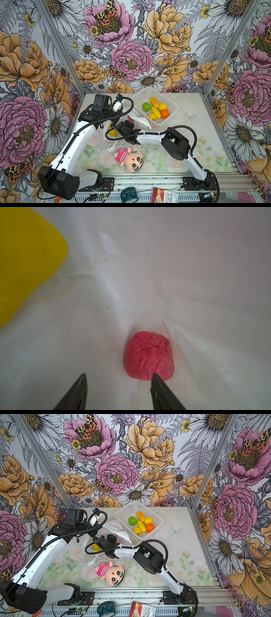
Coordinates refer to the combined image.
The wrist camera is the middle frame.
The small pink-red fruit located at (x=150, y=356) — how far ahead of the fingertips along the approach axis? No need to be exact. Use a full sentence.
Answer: Along where the gripper points, the separation between its tips and the small pink-red fruit located at (x=150, y=356) is 5 cm.
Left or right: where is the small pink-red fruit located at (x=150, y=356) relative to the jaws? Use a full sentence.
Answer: To line up with the small pink-red fruit located at (x=150, y=356), the gripper must shift right.
